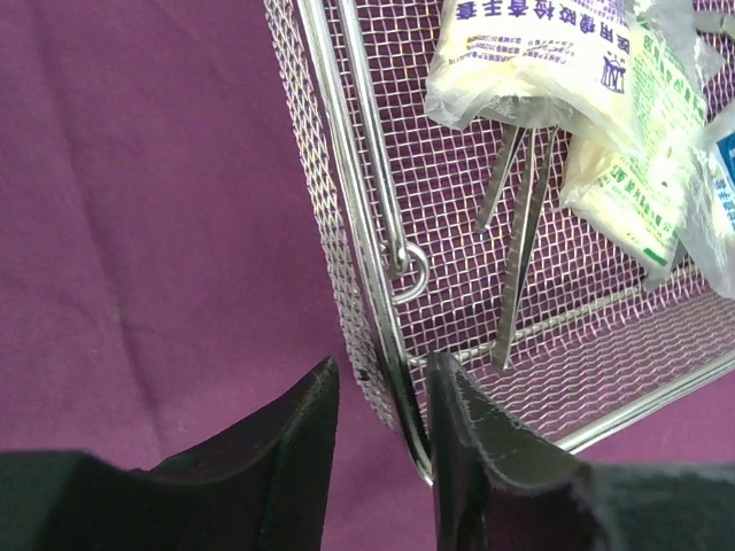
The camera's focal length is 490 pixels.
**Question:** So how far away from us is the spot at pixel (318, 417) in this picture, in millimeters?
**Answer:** 100 mm

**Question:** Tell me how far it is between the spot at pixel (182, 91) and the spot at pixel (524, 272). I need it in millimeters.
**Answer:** 146 mm

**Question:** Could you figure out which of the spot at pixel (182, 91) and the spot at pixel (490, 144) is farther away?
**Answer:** The spot at pixel (490, 144)

